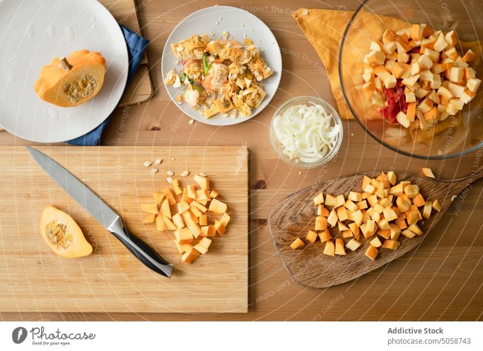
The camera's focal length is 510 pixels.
| the white ceramic plate at pixel (235, 30) distance from lens | 86.4 centimeters |
| dist the plate with roasted vegetables at pixel (221, 65) to the kitchen knife at pixel (101, 213) | 31.9 centimeters |
| Euclidean the orange cloth napkin at pixel (327, 44)–the white ceramic plate at pixel (235, 30) | 15.9 centimeters |
| measured depth of the kitchen knife | 85.7 centimeters |
| the point at (156, 151) observed depth | 87.2 centimeters |
